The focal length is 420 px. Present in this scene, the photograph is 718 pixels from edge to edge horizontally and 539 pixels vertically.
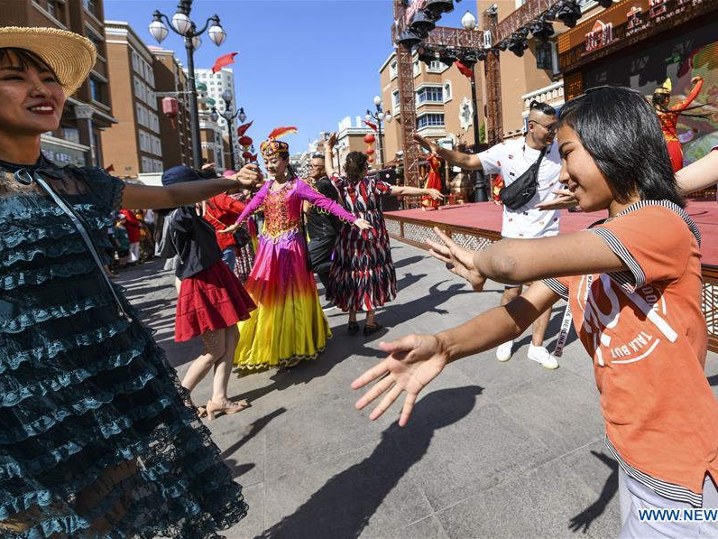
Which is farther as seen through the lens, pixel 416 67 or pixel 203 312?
pixel 416 67

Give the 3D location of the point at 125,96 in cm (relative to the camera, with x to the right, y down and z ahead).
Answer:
(-2348, -1748, 4328)

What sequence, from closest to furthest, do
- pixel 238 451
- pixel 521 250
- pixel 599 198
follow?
pixel 521 250 < pixel 599 198 < pixel 238 451

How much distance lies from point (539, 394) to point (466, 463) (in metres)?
1.00

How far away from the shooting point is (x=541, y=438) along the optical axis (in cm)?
252

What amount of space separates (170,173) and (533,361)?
129 inches

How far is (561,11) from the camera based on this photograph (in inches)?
552

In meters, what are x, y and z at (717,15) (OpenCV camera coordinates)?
(8.72, -6.16, 9.93)

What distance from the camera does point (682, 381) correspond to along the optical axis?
110 centimetres

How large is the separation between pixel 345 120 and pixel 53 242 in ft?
244

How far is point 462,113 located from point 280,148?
111 ft

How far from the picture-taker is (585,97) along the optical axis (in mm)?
1212

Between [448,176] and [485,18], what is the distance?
848 cm

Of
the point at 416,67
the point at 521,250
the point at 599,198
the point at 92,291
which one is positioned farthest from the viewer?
the point at 416,67

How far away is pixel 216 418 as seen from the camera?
10.9ft

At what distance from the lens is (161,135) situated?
56.1 meters

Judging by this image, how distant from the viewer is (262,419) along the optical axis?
3.22 metres

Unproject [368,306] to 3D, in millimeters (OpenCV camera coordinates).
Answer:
(115, 433, 4933)

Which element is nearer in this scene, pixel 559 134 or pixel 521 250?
pixel 521 250

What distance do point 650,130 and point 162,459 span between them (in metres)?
1.81

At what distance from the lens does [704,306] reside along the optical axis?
11.5ft

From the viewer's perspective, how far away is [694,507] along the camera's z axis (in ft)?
3.49
